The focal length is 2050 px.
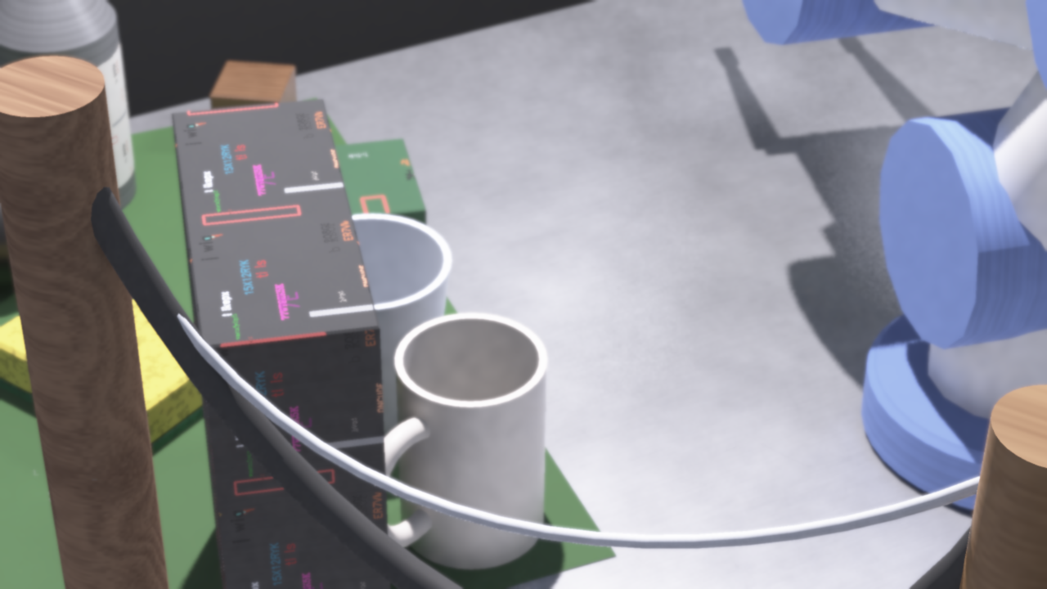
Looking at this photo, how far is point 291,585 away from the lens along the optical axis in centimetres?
75.5

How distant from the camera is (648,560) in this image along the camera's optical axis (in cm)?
92.2

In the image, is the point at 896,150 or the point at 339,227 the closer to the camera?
the point at 339,227

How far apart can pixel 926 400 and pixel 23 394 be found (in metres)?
0.44

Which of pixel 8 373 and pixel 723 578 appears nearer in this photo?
pixel 723 578

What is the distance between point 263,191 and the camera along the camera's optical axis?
0.76 meters

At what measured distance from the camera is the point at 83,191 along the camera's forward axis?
0.48 meters

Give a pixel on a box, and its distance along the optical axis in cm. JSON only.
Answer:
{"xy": [282, 331], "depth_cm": 69.2}

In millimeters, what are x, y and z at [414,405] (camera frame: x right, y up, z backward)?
(-47, -47, -873)

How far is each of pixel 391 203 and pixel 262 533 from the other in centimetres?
38.8

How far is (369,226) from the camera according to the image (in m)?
0.97

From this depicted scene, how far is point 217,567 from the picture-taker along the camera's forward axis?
3.001ft

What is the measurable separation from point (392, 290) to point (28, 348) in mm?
484

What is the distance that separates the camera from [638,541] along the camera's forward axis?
450mm

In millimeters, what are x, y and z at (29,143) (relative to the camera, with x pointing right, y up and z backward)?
(-112, 34, -467)

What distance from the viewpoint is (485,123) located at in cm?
122.7

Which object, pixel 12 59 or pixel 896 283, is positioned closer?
pixel 896 283

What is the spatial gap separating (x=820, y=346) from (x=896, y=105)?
0.831 ft
